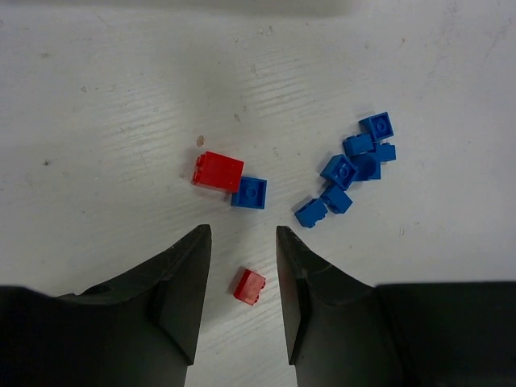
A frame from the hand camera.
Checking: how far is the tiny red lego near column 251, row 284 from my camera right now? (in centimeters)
16.5 cm

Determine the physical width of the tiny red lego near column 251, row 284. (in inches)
0.4 in

